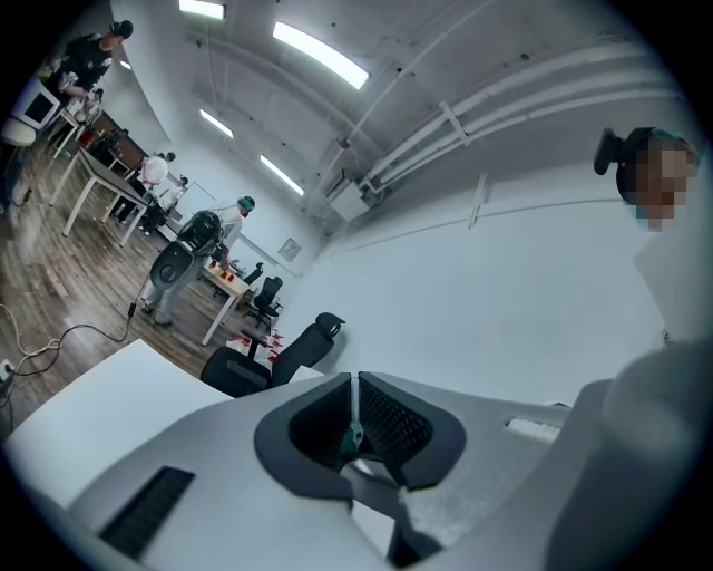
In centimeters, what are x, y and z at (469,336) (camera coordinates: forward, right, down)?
(61.2, 48.3, 20.0)

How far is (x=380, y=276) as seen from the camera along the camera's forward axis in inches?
58.51

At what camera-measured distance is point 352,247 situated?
106.73 inches

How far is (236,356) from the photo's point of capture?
1112 mm

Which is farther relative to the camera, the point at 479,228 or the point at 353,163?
the point at 353,163

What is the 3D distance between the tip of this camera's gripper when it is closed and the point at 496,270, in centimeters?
89.2

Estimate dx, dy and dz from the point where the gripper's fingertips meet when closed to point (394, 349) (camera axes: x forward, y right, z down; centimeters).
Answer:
(76.5, 21.5, 27.9)

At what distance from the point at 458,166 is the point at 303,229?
171.45 inches

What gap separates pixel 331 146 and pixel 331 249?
2.18 meters

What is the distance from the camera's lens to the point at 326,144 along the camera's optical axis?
8.602 feet

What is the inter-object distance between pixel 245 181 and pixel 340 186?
136.70 inches

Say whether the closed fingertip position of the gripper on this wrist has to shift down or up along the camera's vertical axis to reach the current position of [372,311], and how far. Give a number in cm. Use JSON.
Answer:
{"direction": "down", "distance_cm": 12.1}

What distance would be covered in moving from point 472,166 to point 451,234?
3.771ft

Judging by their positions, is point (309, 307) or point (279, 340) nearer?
point (279, 340)

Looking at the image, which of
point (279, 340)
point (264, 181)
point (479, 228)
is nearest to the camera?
point (479, 228)

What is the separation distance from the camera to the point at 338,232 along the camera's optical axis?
4.64 meters

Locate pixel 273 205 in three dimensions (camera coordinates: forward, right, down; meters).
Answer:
(4.430, -2.366, -2.443)

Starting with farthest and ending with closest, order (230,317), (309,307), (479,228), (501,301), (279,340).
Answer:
(230,317), (309,307), (279,340), (479,228), (501,301)

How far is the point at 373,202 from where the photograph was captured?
2.68 m

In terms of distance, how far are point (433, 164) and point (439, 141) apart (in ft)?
3.93

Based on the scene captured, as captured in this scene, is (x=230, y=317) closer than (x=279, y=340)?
No

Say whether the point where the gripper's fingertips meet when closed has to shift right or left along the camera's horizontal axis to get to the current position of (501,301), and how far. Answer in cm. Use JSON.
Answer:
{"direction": "right", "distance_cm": 61.4}

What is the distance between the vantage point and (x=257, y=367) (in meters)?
1.20

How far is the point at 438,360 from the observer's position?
2.143 ft

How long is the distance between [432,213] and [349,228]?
265.0cm

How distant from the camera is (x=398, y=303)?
108.4 centimetres

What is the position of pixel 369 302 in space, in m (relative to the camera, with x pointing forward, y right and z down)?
(1.352, 0.125, 0.116)
